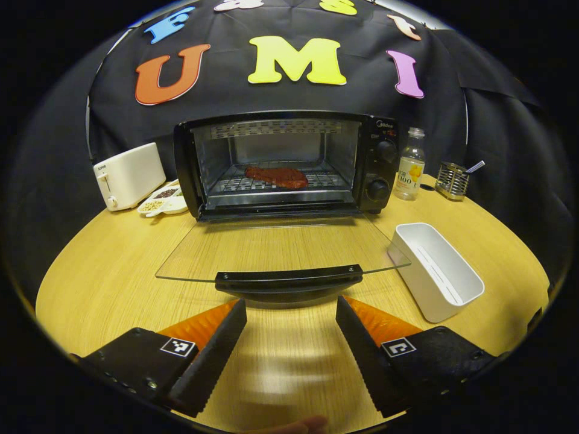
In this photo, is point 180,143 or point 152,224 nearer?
point 180,143

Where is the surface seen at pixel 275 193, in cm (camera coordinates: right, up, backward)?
(-2.2, 4.3, -31.3)

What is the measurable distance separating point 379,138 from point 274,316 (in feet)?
0.964

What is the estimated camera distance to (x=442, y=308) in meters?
0.116

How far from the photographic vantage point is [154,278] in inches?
8.10

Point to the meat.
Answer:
(277, 176)

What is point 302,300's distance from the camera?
16.6cm

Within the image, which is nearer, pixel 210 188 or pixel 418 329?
pixel 418 329

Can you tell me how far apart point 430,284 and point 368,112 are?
0.650 metres

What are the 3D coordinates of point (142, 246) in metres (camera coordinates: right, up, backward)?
(-0.262, -0.058, -0.264)

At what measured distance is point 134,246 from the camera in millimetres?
263

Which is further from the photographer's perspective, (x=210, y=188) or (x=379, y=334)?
(x=210, y=188)

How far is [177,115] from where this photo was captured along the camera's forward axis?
1.606ft

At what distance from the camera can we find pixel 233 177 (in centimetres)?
39.4

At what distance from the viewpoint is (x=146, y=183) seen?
1.390 feet

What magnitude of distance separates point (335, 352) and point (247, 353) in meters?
0.079

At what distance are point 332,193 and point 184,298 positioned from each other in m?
0.277

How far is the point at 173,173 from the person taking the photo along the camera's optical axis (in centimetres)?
58.1
